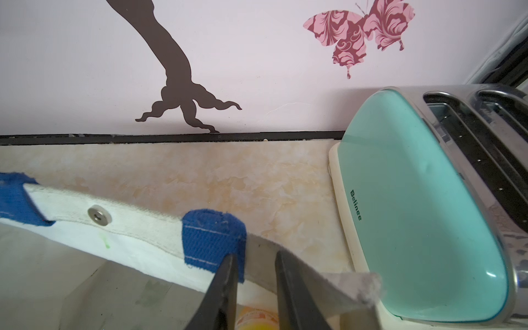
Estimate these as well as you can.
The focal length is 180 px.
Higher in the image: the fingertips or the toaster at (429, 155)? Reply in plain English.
The toaster at (429, 155) is higher in the image.
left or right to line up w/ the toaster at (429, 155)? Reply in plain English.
To center on the toaster at (429, 155), the arm must translate right.
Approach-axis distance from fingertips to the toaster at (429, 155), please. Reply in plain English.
The remaining forward travel before the fingers are even with the toaster at (429, 155) is 98 millimeters.
